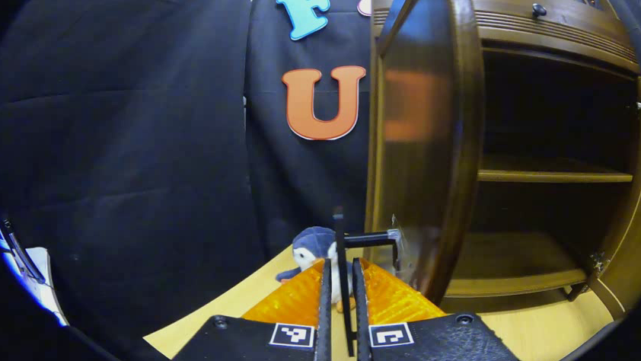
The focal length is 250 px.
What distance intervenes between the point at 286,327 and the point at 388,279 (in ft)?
0.215

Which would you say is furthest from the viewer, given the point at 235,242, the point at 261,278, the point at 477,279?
the point at 235,242

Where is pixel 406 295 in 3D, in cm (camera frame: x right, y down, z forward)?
(3.9, 6.4, 10.0)

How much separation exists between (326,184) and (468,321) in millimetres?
868

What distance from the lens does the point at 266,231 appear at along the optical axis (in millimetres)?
1092

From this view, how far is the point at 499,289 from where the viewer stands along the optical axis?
0.350m

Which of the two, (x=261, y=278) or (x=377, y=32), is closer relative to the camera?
(x=377, y=32)

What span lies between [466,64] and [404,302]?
0.144m

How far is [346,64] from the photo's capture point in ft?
2.495

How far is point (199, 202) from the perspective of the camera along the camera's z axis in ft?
2.533

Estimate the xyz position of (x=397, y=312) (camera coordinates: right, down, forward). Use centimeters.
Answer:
(3.0, 6.6, 8.7)

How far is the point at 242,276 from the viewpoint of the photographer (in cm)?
95.7

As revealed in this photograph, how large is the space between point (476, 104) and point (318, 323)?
14.8 centimetres

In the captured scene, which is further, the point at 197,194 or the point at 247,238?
the point at 247,238

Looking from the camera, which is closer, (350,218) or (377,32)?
(377,32)

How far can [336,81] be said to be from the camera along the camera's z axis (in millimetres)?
788

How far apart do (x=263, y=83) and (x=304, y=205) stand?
22.51 inches

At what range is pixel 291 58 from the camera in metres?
0.810

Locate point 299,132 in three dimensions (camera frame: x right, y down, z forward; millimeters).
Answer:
(-80, -202, 884)

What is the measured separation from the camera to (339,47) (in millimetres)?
743

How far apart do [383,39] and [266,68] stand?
0.683 metres

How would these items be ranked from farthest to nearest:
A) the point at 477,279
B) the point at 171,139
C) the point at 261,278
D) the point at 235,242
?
1. the point at 235,242
2. the point at 171,139
3. the point at 261,278
4. the point at 477,279

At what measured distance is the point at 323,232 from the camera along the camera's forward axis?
0.450 m
